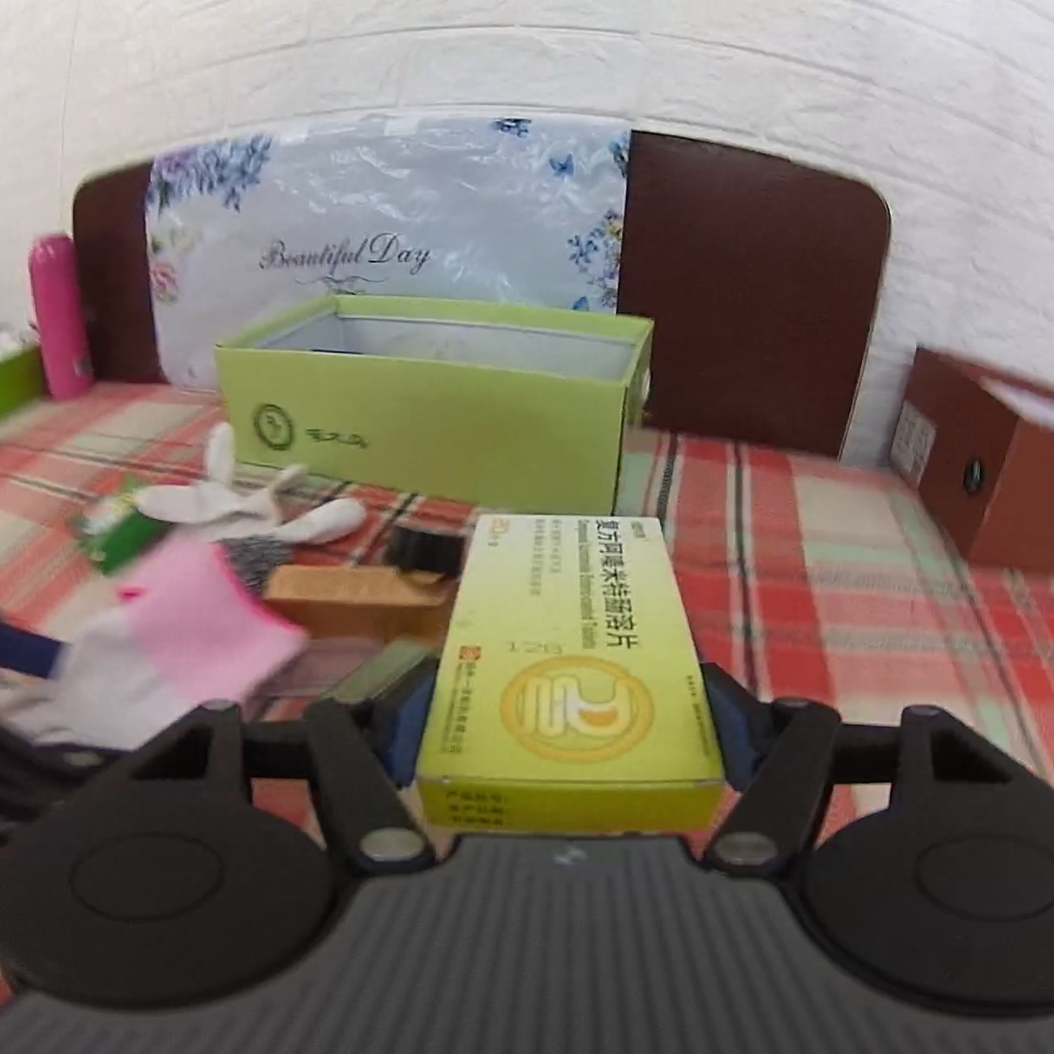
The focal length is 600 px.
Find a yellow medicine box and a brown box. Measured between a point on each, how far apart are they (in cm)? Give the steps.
Yellow medicine box: at (567, 711), depth ≈ 12.0 cm
Brown box: at (1041, 481), depth ≈ 30.1 cm
Gap across the image ≈ 31.4 cm
Depth gap = 30.1 − 12.0 = 18.1 cm
Total distance = √(gap across the image² + depth gap²) = √(31.4² + 18.1²) = 36.2 cm
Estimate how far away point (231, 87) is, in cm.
40.6
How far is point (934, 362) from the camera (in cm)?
40.7
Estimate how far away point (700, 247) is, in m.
0.426
